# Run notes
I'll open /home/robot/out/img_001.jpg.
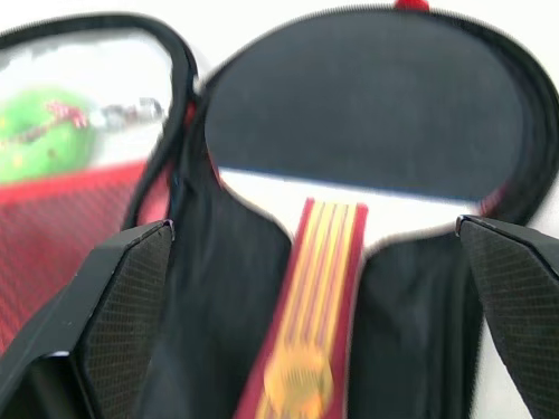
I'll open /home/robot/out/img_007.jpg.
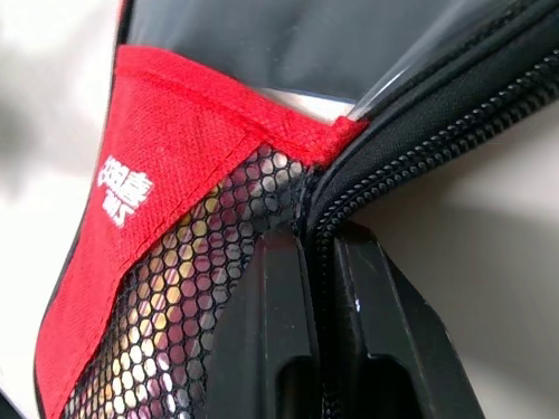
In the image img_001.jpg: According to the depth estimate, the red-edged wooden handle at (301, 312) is 15.5 cm from the camera.
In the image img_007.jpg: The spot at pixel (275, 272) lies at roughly 7.4 cm from the camera.
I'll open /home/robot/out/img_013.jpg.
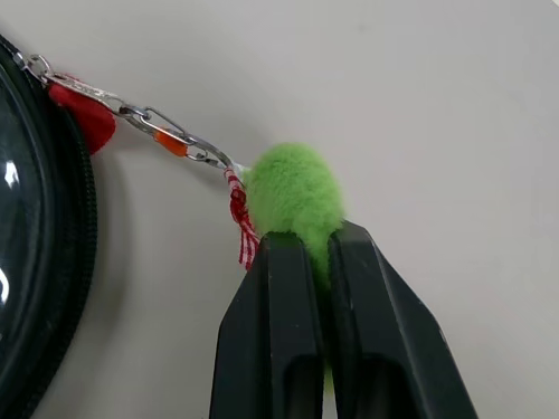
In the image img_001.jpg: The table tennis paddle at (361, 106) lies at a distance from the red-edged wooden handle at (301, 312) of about 10.8 cm.
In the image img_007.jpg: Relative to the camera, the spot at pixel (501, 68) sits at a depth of 6.7 cm.
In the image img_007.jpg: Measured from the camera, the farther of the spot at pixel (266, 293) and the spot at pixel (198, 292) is the spot at pixel (198, 292).
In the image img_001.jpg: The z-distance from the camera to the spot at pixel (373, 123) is 20.6 cm.
